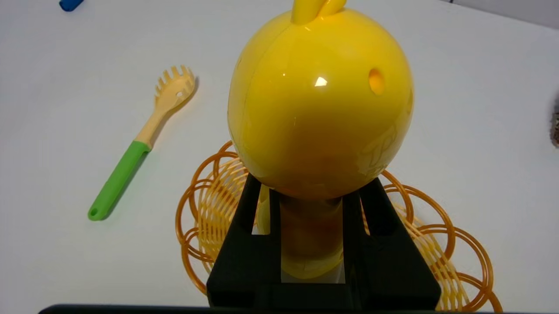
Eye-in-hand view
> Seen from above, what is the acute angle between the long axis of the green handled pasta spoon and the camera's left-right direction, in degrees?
79
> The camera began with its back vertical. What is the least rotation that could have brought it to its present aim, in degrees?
55
